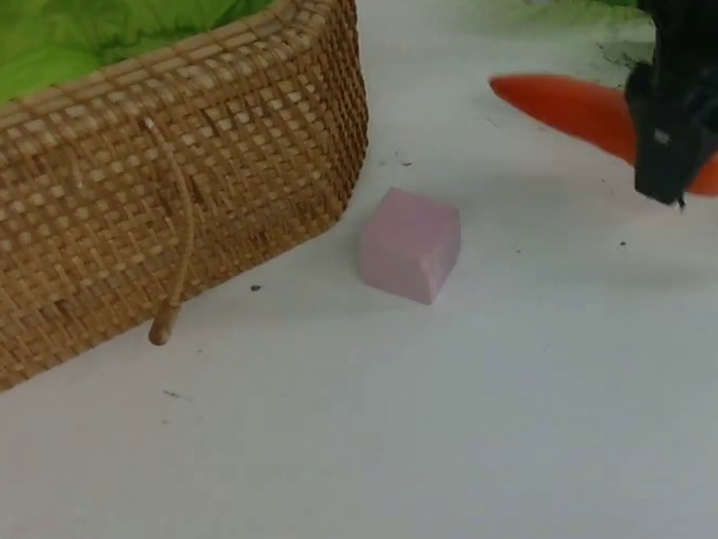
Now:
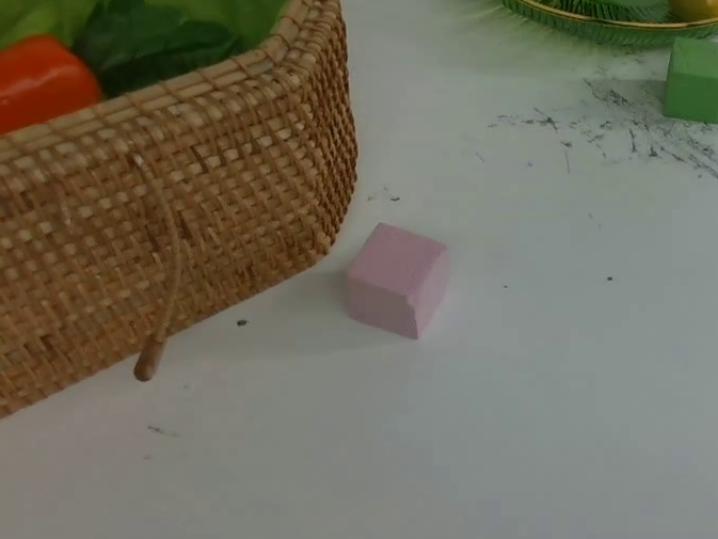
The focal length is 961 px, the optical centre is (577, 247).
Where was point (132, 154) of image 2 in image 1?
[143, 116]
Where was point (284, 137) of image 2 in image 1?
[295, 99]
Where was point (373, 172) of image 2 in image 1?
[385, 136]
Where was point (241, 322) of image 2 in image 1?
[255, 288]
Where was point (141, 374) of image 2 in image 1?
[156, 338]
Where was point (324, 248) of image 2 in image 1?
[337, 212]
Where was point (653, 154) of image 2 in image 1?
hidden
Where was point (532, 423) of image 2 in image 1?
[546, 387]
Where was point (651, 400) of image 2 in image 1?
[665, 364]
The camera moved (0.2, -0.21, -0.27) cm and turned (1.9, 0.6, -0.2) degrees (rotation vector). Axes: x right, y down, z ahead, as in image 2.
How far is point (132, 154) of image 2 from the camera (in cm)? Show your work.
In image 1: (143, 116)
Lens distortion: small
Corrected for the turn = (143, 116) rotated by (-1.9, -0.6, 0.2) degrees = (133, 146)
Parallax in y = 146 - 154 = -8 px, too small to triangulate
Depth by eye ≈ 36.3 cm
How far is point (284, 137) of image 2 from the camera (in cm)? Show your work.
In image 1: (295, 99)
Lens distortion: small
Corrected for the turn = (295, 99) rotated by (-1.9, -0.6, 0.2) degrees = (286, 130)
Parallax in y = 130 - 137 = -7 px, too small to triangulate
Depth by eye ≈ 40.5 cm
